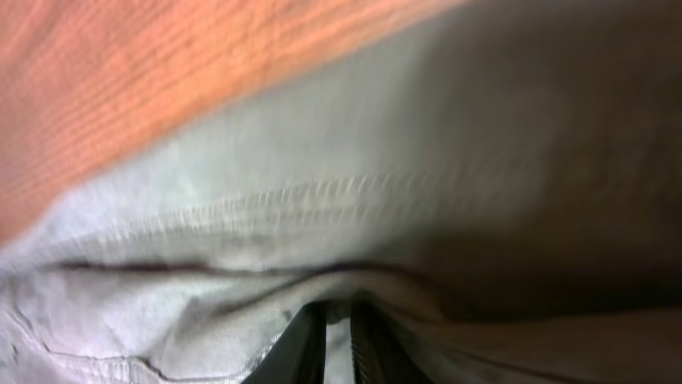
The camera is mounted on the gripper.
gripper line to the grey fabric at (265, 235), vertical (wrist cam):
0.5 inches up.
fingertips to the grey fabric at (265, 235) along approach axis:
0.9 inches.
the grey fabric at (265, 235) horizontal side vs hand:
Left.
